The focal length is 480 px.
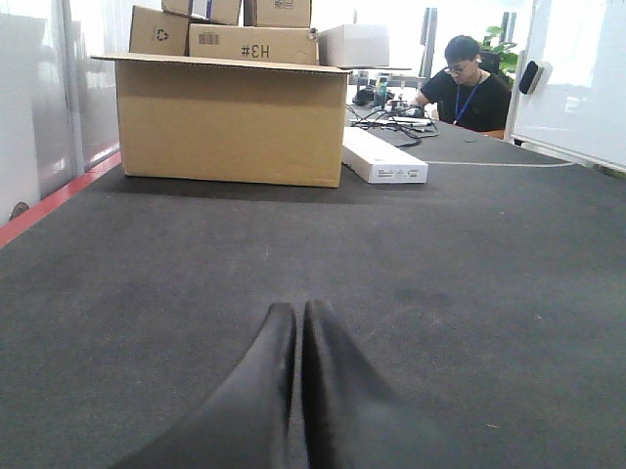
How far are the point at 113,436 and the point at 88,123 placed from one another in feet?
3.063

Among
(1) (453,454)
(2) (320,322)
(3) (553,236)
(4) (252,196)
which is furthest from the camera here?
(4) (252,196)

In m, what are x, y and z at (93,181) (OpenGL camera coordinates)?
(-0.413, 0.061, -0.968)

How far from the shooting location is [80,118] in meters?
1.064

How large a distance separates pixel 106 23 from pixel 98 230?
2.507 ft

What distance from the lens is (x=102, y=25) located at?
1215 millimetres

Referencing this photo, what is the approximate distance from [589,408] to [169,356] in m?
0.353

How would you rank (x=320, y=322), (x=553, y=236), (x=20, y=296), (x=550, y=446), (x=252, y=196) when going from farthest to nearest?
1. (x=252, y=196)
2. (x=553, y=236)
3. (x=20, y=296)
4. (x=550, y=446)
5. (x=320, y=322)

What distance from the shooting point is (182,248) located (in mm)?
664

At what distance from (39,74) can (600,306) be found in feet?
3.114

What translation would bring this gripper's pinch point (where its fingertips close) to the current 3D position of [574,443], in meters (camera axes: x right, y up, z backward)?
(0.200, -0.140, -0.234)

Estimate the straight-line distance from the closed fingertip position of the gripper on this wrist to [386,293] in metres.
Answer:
0.463

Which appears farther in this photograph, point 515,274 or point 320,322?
point 515,274

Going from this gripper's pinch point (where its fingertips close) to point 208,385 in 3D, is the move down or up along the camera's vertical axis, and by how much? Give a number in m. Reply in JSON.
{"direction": "down", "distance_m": 0.111}

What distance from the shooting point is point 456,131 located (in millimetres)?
2062

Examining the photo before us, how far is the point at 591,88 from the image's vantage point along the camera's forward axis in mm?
1426

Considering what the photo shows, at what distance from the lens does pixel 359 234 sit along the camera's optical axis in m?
0.756

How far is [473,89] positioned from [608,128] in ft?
5.094

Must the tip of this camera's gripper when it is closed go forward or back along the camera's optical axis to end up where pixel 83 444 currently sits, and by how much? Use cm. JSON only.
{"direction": "forward", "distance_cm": 21.1}

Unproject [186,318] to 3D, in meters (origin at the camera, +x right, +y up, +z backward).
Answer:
(-0.116, -0.108, -0.493)

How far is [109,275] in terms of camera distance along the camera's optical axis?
57.8 cm

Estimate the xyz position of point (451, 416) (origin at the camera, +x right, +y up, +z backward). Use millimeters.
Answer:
(116, -159, -376)

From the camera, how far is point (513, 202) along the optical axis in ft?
3.251

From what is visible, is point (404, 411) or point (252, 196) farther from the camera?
point (252, 196)

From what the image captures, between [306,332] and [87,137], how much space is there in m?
1.137

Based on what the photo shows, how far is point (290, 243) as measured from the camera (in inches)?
27.84

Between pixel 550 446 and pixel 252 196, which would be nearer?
pixel 550 446
